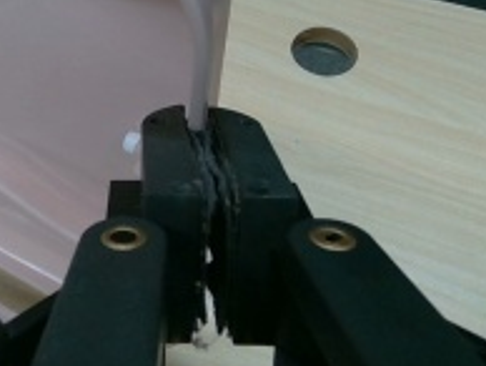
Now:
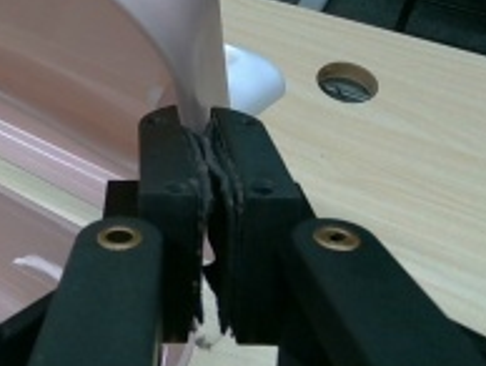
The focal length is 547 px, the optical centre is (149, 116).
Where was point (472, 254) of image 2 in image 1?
[454, 243]
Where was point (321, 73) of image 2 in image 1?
[297, 42]
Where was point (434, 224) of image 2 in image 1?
[416, 212]
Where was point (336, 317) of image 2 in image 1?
on the gripper
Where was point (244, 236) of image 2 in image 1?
on the gripper
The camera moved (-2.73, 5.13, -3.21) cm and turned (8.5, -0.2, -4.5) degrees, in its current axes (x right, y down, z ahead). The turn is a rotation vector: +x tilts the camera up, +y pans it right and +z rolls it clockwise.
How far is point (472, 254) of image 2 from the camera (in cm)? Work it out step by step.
Match in image 1: (454, 243)
Lens distortion: small
With the camera's turn undone = (454, 243) rotated by (-8.5, 0.2, 4.5) degrees = (457, 358)
Shift in y = 358 - 254 = 104 px
Pixels from centre = 358 - 116 = 242 px
Depth = (focal length * move down - pixels from centre * move ahead) / shift = (547 * 5.13 - 242 * (-3.21)) / 104 = (2806.11 - (-776.82)) / 104 = 3582.93 / 104 = 34.5 cm
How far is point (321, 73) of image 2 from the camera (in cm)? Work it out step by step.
Match in image 1: (297, 42)
Lens distortion: small
With the camera's turn undone = (297, 42) rotated by (-8.5, 0.2, 4.5) degrees = (300, 135)
Shift in y = 135 - 73 = 62 px
Pixels from centre = 135 - 116 = 19 px
Depth = (focal length * move down - pixels from centre * move ahead) / shift = (547 * 5.13 - 19 * (-3.21)) / 62 = (2806.11 - (-60.99)) / 62 = 2867.1 / 62 = 46.2 cm
